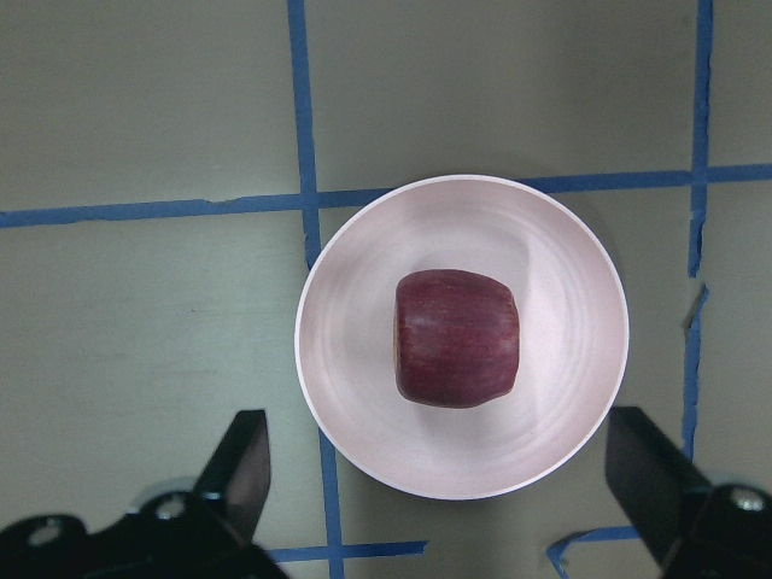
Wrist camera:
Prompt: What move in the plane perpendicular to the gripper's axis makes the tool tip face the plate at (495, 228) head-on? Give it in inches. No need to be exact.
Response: right: 2 inches, up: 1 inch

Prompt: Is the apple at (456, 320) to your left, gripper-wise? Write 1 for yes and 0 for no.
Response: 0

Prompt: how much further does the gripper need to advance to be level with the plate at (495, 228)
Give it in inches. No need to be exact.
Response: 8 inches

Prompt: Forward distance along the gripper's pointing direction, fingertips to the apple at (456, 320)? Give it in inches. No need to be exact.
Response: 5 inches

